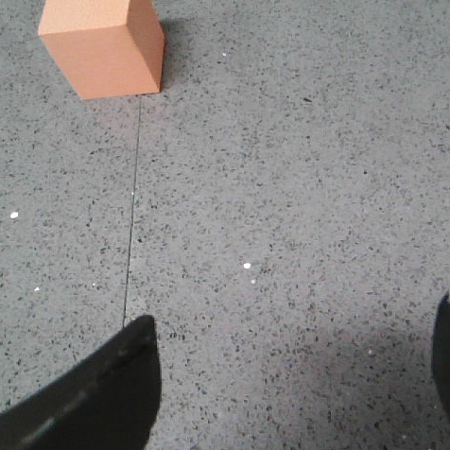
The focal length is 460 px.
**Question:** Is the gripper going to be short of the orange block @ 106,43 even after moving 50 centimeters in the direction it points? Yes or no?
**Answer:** no

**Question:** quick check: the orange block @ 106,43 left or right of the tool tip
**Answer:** That's left.

